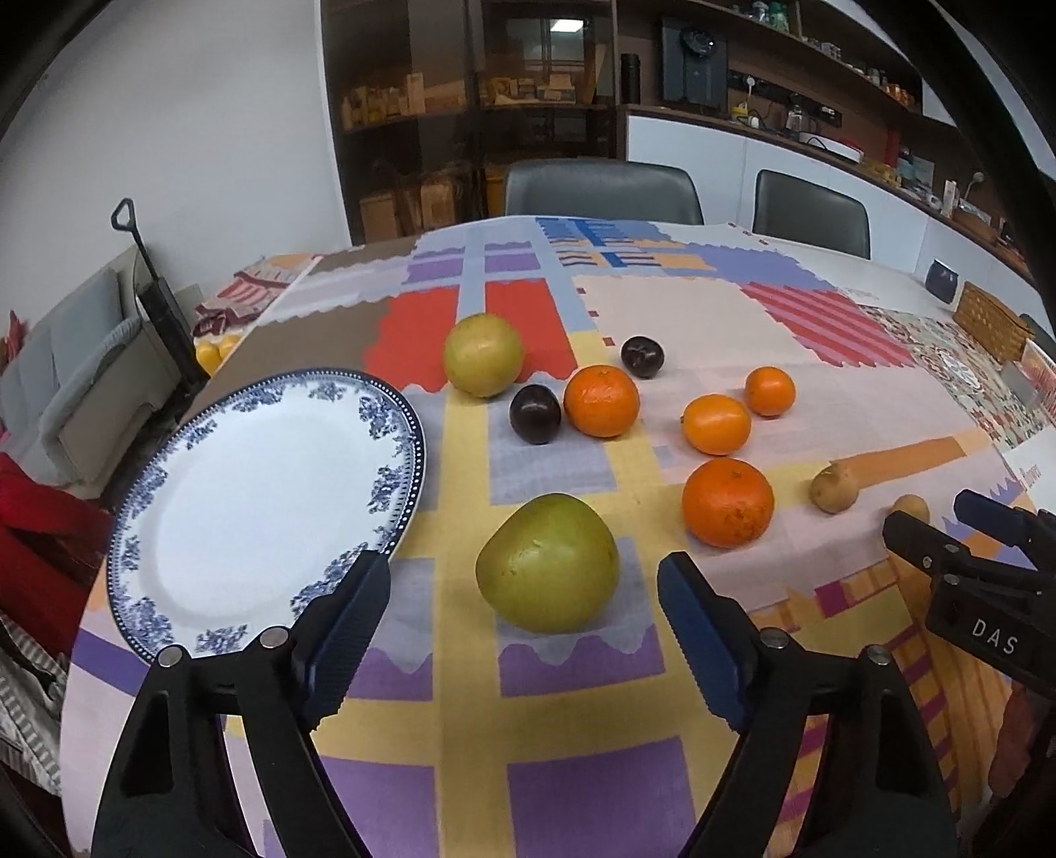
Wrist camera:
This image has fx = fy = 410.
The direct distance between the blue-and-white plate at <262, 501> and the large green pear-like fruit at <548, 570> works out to 6.4 in.
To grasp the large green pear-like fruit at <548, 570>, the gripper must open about 1.8 in.
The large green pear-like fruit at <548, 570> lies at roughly 4.6 in from the camera.
